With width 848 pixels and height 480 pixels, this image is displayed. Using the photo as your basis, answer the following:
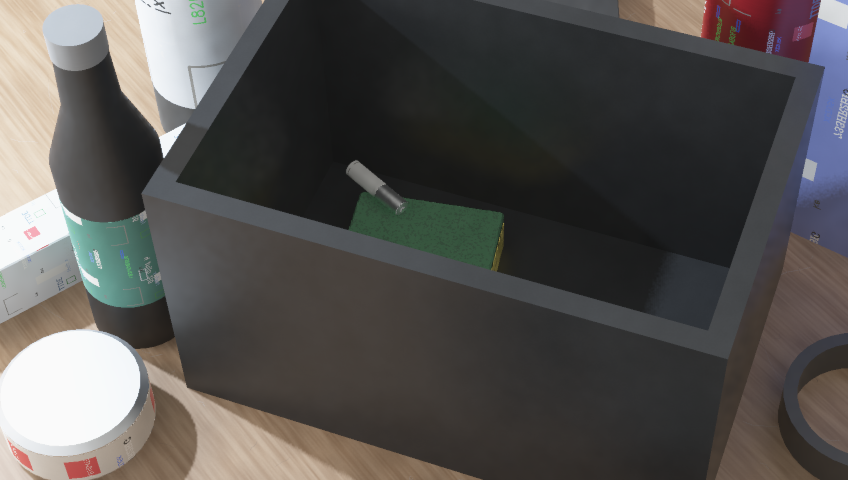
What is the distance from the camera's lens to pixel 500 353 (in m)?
0.86

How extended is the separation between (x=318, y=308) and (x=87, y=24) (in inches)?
7.20

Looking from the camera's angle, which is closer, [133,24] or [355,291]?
[355,291]

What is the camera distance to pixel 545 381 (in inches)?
33.92

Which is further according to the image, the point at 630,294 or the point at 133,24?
the point at 133,24

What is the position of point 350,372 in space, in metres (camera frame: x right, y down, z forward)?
(-0.039, 0.070, 0.922)

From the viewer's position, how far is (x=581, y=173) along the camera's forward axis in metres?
1.03

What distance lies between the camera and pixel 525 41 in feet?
3.15

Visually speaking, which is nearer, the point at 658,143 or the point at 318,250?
the point at 318,250

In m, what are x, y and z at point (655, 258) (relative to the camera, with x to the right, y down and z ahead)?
(0.139, 0.011, 1.047)

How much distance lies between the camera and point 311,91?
1030mm

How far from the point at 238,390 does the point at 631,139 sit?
264mm

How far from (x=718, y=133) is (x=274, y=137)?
250mm

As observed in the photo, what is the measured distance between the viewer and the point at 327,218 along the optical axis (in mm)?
1074

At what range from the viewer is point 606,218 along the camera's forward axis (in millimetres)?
1048

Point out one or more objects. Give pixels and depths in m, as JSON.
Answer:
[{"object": "can", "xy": [76, 405], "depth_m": 0.952}]

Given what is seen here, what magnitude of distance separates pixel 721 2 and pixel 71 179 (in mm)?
389

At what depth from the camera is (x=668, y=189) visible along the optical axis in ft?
3.31
